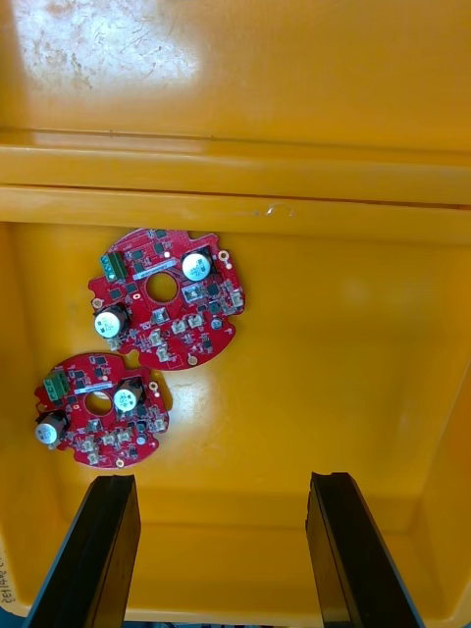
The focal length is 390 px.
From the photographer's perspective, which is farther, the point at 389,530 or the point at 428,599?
the point at 389,530

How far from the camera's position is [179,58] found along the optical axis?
0.638ft

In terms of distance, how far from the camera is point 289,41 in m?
0.191

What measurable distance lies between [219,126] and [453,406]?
0.819 ft

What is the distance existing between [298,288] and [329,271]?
0.021 meters

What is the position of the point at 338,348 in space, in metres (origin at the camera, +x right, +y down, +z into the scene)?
(0.075, 0.030, 0.259)

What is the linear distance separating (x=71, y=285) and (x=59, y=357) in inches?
2.21

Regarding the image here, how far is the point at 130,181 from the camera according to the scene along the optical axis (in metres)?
0.156

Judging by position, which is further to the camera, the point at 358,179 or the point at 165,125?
the point at 165,125

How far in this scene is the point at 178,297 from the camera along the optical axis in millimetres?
238

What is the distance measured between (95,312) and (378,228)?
17.2 centimetres

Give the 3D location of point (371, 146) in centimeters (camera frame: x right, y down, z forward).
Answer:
(8.0, -8.6, 21.0)

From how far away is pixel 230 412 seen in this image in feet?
0.921

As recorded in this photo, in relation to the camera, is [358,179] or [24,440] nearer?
[358,179]

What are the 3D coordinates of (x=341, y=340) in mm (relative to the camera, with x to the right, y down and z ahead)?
(77, 24, 257)

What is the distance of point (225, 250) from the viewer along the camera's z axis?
9.02 inches

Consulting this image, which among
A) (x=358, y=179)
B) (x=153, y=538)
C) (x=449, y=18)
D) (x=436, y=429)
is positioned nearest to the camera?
(x=358, y=179)

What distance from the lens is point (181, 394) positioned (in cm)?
27.4

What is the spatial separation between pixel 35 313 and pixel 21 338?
0.060 ft

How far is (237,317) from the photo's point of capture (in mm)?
250

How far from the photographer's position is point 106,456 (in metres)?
0.279

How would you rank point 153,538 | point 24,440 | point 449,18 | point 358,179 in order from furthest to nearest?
point 153,538, point 24,440, point 449,18, point 358,179

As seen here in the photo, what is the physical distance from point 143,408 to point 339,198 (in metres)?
0.189
